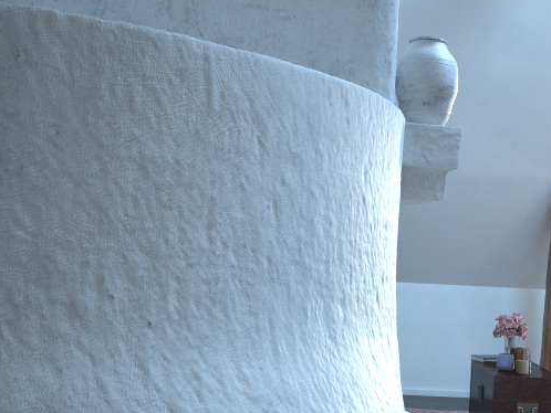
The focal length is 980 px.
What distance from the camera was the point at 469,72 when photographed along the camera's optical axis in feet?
22.8

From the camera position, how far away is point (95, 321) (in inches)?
70.7

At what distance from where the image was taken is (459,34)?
676 centimetres

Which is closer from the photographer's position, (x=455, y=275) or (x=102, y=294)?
(x=102, y=294)

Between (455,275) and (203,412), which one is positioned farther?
(455,275)

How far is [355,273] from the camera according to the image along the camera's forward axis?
2341 millimetres

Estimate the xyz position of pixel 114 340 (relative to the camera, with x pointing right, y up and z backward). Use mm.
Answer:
(-288, -243, -1808)

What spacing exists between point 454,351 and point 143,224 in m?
6.66

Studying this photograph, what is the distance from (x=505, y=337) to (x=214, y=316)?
485 centimetres

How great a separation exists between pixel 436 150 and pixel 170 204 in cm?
129

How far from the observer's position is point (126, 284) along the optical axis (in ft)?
6.03

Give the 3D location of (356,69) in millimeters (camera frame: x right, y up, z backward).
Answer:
(244, 412, -2940)

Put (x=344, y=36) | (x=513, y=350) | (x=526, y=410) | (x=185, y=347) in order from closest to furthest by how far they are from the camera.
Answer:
(x=185, y=347), (x=344, y=36), (x=526, y=410), (x=513, y=350)

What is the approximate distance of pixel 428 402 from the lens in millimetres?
7800

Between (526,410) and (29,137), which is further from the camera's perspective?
(526,410)

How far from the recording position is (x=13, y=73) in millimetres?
1744

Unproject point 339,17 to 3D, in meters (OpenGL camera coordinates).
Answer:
(0.19, 0.57, -2.95)

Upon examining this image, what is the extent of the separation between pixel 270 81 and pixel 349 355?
0.66 m

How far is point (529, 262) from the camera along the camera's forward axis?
26.2 ft

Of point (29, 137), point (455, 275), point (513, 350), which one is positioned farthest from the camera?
point (455, 275)

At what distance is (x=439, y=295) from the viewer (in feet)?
26.9

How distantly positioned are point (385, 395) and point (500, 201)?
549 centimetres

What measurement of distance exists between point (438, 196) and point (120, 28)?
5.00 ft
